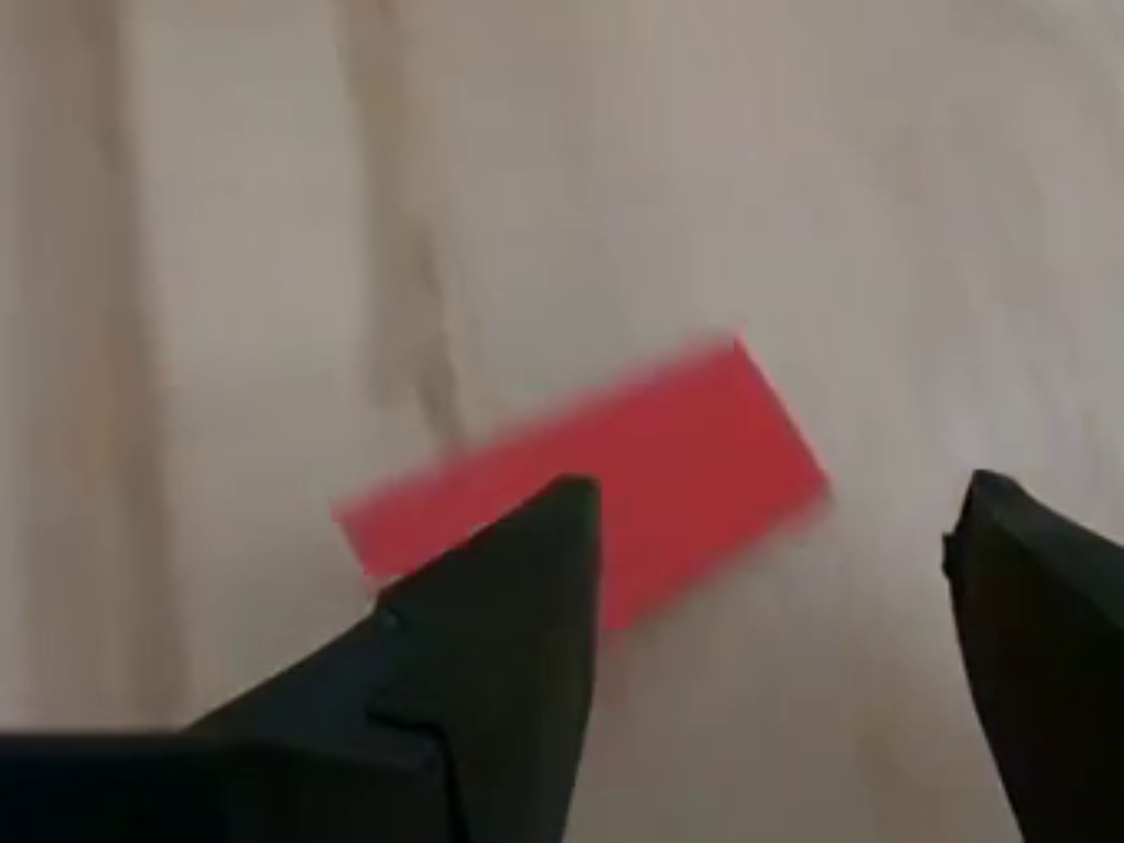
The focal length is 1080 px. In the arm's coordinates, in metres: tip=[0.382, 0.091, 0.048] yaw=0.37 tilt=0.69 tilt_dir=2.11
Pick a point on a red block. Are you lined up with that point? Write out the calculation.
Red block: pixel (685, 441)
Going straight down, the gripper lands at: (805, 561)
Gap right in the picture ≈ -0.018 m
Gap up in the picture ≈ 0.018 m
Picture right, in the arm's axes = (cos(yaw), sin(yaw)) = (cos(0.37), sin(0.37)) = (0.932, 0.362)
Picture up, in the arm's axes = (-sin(yaw), cos(yaw)) = (-0.362, 0.932)
Move = gap right × picture right + gap up × picture up = -0.018 × (0.932, 0.362) + 0.018 × (-0.362, 0.932) = (-0.023, 0.010) m
New position = tip + move = (0.382, 0.091) + (-0.023, 0.010) = (0.359, 0.101) m
Distance to move = √((-0.023)² + 0.010²) = 0.025 m
Lined up (within 0.02 m)? 0.025 ≥ 0.02, so no
